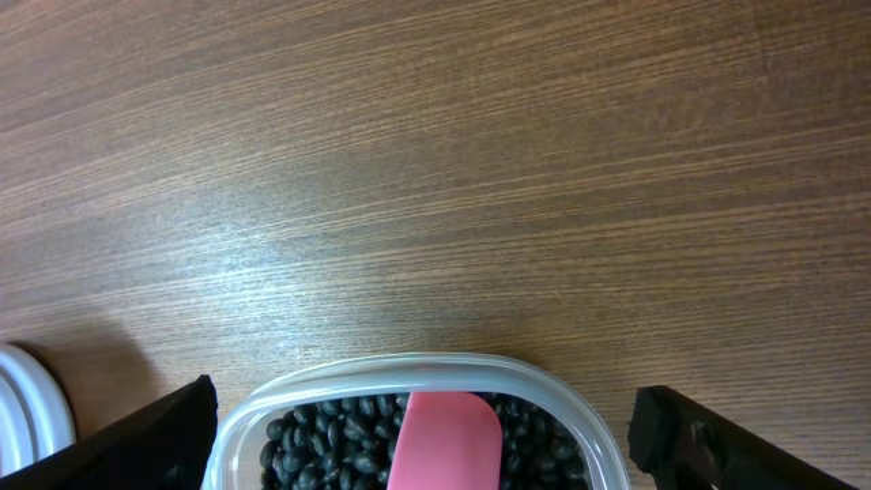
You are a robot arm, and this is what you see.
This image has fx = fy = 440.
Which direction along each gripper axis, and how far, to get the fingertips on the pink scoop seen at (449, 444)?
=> right by 6 mm / down by 51 mm / forward by 35 mm
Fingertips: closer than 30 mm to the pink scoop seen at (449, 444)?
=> no
